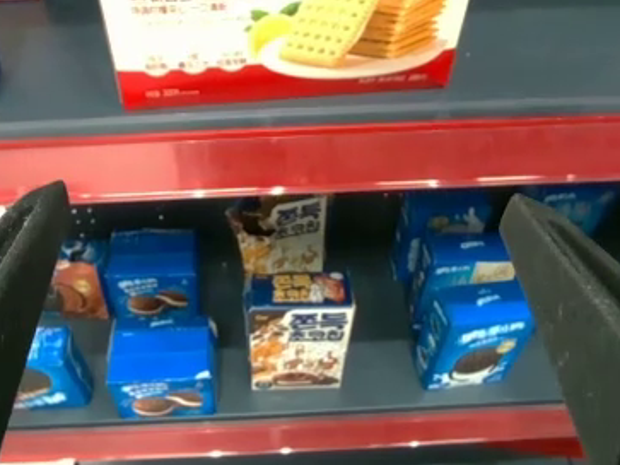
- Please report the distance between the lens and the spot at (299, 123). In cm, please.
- Estimated at 33.5 centimeters.
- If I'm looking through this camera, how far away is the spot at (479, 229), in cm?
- Maybe 72.2 centimeters.
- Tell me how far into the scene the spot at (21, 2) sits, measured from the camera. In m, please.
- The depth is 0.425 meters.
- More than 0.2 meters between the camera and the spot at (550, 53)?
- yes
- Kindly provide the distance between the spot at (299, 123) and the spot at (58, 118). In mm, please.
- It comes to 145 millimeters.
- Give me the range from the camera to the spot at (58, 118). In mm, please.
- It's about 328 millimeters away.
